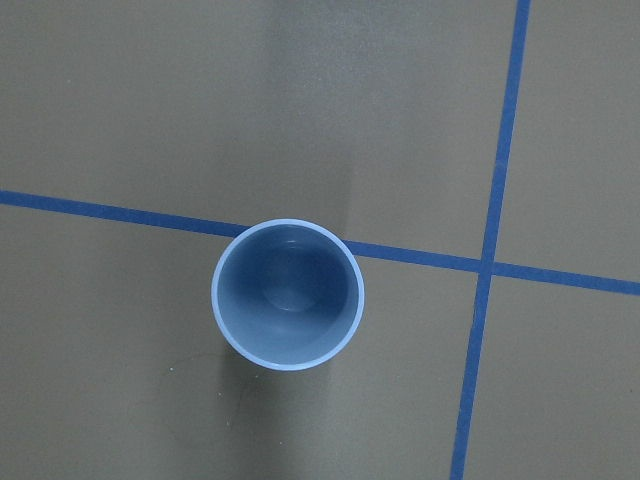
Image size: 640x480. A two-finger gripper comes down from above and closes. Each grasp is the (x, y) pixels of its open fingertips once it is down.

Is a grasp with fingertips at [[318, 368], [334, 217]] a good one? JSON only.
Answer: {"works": true}

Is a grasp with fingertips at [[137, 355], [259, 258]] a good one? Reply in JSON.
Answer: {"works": false, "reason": "slips"}

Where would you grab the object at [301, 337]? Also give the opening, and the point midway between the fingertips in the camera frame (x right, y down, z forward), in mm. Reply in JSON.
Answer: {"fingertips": [[209, 284], [361, 255]], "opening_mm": 90, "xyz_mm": [-20, 18, 268]}

